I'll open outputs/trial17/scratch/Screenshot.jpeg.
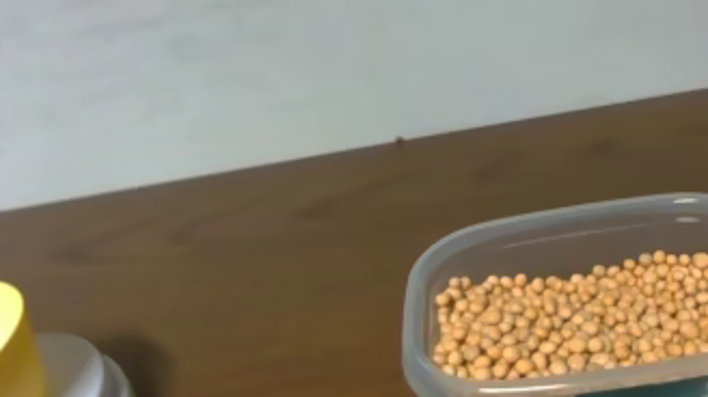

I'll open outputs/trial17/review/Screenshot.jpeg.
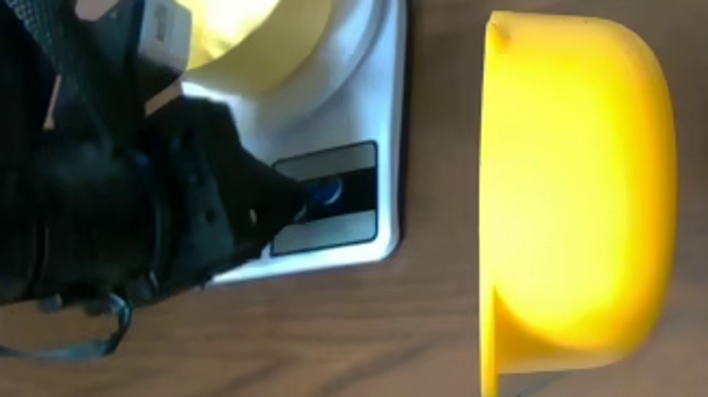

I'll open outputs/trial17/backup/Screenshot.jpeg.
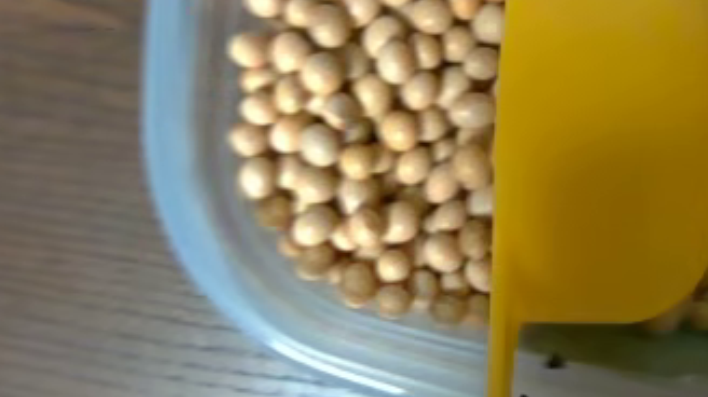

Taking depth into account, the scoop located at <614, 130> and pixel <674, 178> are 1 centimetre apart.
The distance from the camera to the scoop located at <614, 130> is 9 centimetres.
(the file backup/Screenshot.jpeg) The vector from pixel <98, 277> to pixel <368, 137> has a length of 12 centimetres.
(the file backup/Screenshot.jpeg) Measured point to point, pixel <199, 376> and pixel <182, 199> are 10 centimetres apart.
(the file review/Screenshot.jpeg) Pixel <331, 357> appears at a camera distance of 36 centimetres.
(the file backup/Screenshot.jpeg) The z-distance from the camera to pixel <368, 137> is 12 centimetres.
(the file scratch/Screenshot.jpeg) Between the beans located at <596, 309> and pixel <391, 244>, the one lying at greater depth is pixel <391, 244>.
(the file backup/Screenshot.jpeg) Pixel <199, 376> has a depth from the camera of 20 centimetres.
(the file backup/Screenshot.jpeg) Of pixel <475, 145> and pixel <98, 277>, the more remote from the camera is pixel <98, 277>.
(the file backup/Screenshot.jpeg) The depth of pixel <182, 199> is 12 centimetres.
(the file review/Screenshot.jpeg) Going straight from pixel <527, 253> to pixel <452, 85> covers 31 centimetres.
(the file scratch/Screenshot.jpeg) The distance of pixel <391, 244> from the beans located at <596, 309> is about 21 centimetres.
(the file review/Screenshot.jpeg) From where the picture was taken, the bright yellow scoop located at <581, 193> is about 9 centimetres away.
